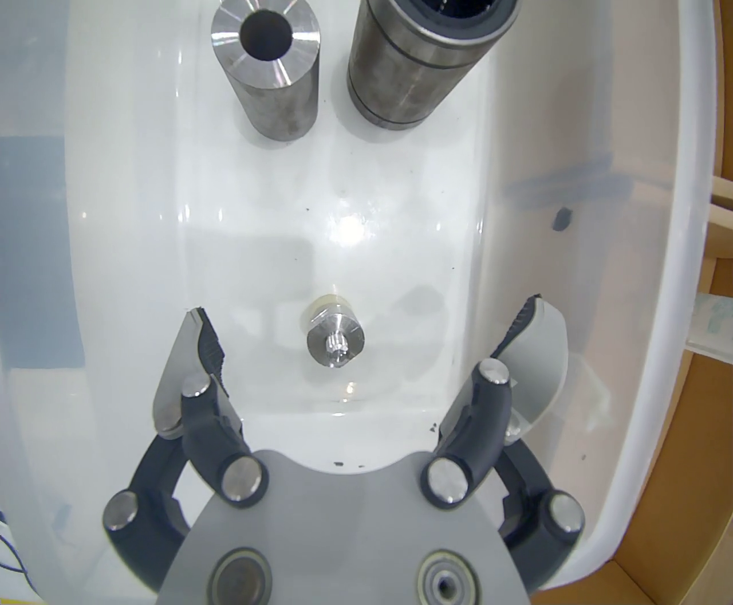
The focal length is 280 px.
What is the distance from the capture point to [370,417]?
182mm

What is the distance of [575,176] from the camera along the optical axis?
11.0 centimetres

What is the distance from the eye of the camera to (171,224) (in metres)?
0.143

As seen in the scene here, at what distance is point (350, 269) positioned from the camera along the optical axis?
16.1 centimetres

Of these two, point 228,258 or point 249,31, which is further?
point 228,258

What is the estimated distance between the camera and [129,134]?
13.0 centimetres

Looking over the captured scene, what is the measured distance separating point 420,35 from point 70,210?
7.14 inches

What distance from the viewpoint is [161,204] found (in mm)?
140

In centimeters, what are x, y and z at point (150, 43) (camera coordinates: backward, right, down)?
(-12.6, -10.3, -12.4)

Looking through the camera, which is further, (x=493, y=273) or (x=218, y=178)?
(x=493, y=273)

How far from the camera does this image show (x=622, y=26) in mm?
82

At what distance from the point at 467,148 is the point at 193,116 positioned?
5.95 inches

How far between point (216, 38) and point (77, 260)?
133mm

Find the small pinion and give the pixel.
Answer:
(336,342)

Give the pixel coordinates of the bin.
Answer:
(652,275)

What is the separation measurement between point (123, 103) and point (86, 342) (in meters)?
0.130

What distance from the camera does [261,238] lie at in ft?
0.498

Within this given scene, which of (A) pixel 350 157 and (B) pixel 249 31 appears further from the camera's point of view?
(A) pixel 350 157

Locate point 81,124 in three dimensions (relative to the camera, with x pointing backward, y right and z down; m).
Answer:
(-0.126, -0.139, -0.084)
